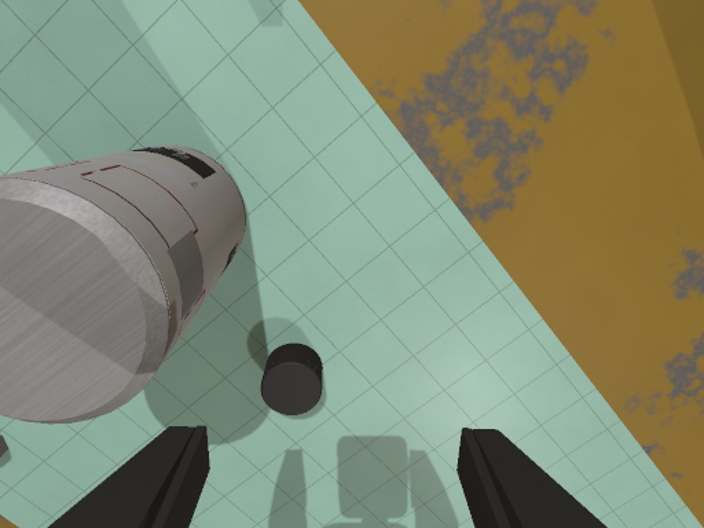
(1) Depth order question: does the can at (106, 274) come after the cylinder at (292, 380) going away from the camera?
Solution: No.
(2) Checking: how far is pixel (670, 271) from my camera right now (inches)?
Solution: 9.8 in.
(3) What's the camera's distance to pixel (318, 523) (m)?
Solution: 0.291 m.
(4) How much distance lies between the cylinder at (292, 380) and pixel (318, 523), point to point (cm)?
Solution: 11.9 cm.
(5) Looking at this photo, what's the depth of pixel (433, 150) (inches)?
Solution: 8.8 in.
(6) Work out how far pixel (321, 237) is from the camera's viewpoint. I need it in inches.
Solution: 9.2 in.
